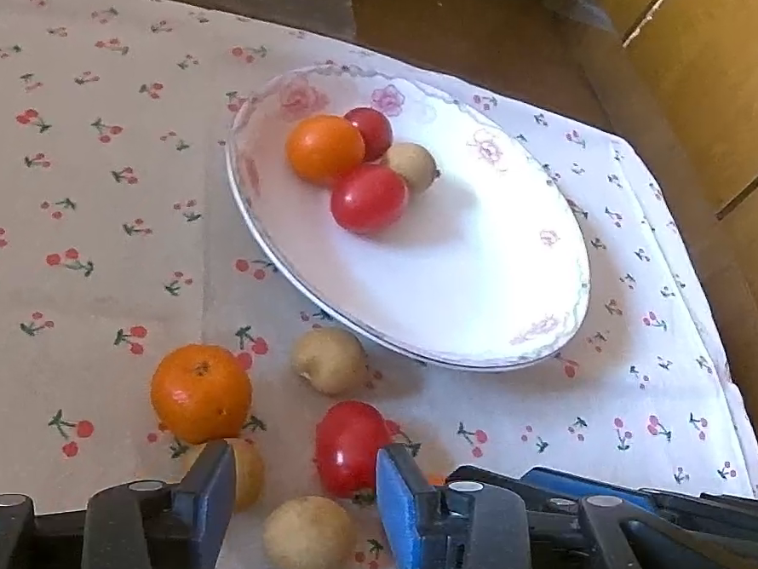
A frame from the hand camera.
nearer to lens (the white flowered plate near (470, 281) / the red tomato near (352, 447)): red tomato
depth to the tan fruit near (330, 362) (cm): 24
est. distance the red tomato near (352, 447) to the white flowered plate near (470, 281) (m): 0.13
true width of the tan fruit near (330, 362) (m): 0.03
